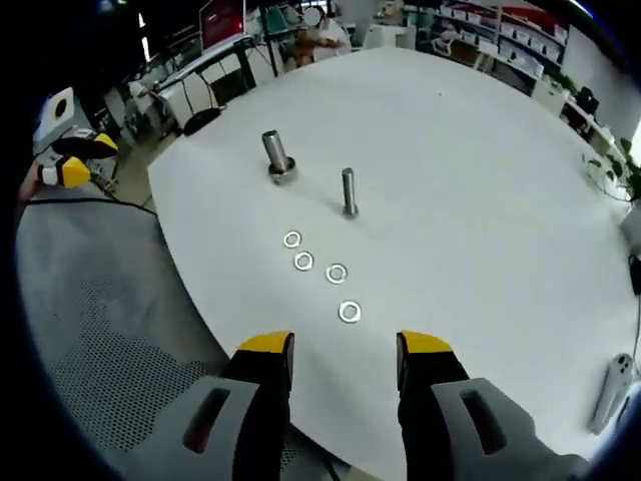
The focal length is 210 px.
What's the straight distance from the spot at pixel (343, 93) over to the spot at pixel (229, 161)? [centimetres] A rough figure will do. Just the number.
28
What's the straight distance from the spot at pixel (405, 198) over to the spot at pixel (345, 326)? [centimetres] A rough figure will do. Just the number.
15
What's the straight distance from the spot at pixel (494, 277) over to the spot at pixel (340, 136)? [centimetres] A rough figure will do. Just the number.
27
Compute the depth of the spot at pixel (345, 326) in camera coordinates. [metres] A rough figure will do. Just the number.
0.17
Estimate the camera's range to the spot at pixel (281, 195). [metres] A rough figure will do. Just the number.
0.24
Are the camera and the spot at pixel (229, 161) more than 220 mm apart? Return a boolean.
True
